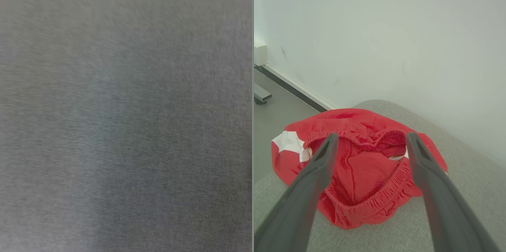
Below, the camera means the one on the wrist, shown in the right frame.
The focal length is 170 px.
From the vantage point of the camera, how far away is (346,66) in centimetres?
52.9

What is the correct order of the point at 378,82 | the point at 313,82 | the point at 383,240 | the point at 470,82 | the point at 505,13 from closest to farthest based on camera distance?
1. the point at 383,240
2. the point at 505,13
3. the point at 470,82
4. the point at 378,82
5. the point at 313,82

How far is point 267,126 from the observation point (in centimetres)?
59.5

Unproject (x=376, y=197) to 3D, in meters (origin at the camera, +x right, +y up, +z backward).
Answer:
(-0.003, -0.081, -0.190)

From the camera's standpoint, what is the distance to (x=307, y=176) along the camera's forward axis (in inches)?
2.85

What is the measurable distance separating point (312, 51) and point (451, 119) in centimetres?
48.1

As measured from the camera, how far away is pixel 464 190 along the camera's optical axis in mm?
294

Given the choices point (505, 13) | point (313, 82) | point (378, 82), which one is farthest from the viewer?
point (313, 82)

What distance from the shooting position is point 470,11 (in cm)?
36.4

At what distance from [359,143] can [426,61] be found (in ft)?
0.993

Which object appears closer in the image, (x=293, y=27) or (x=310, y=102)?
(x=293, y=27)

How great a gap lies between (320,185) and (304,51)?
60.3 centimetres

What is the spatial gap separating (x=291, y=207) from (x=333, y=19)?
21.28 inches

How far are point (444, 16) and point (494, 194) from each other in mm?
383

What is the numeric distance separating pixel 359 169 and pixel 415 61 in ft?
1.119

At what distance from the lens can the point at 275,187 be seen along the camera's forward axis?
213mm

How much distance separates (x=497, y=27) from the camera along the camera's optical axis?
36.0 centimetres

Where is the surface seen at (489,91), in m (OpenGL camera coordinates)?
(0.263, 0.082, -0.417)

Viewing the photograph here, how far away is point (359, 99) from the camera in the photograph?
568 mm

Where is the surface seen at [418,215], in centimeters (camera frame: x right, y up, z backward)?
(5.4, -12.4, -23.1)

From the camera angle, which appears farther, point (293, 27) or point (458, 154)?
point (293, 27)

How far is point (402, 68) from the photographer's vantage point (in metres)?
0.469
